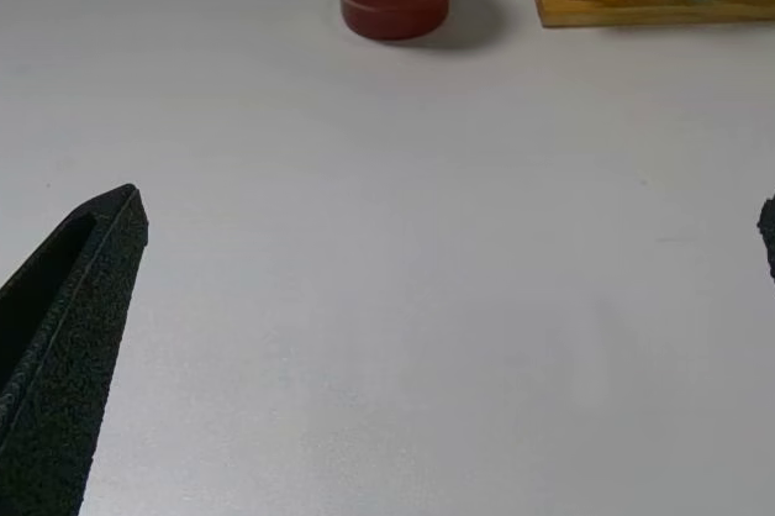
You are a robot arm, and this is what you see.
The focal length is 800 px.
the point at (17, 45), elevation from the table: 0 inches
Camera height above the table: 11 inches
